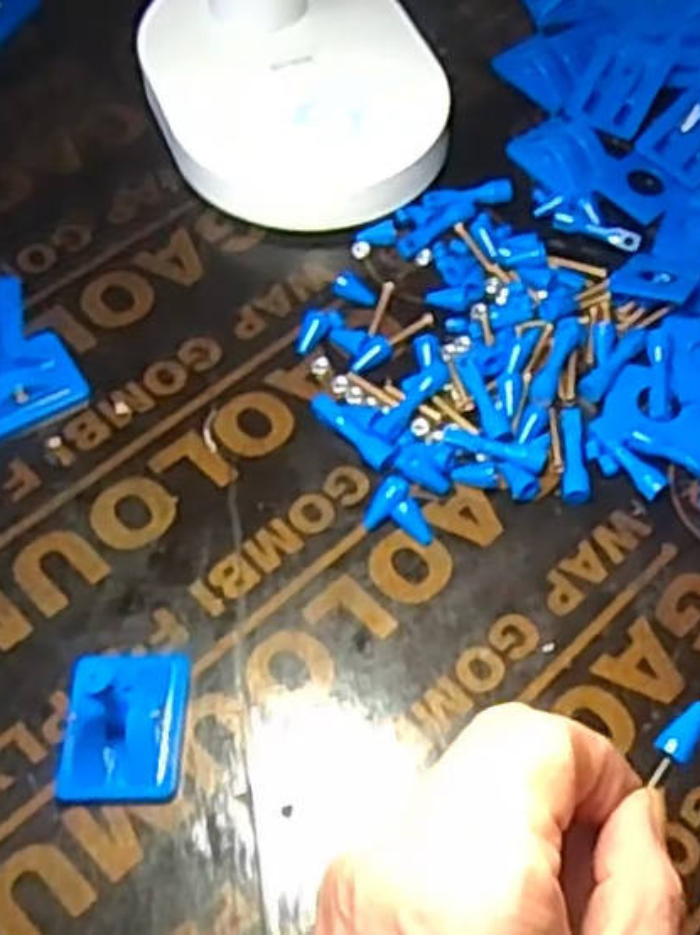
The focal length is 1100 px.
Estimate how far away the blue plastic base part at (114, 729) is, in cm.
32.2
